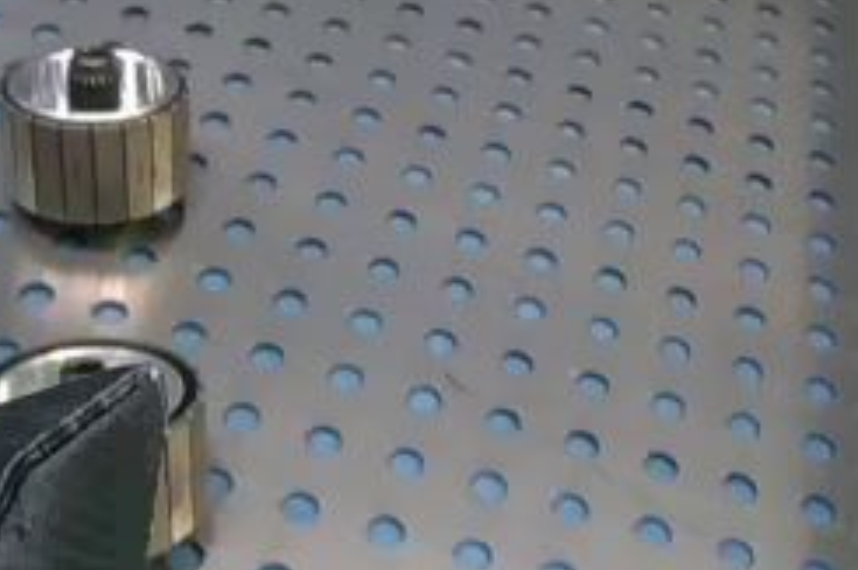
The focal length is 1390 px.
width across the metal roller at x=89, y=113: 3.3 cm
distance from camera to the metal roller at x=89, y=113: 25.5 cm
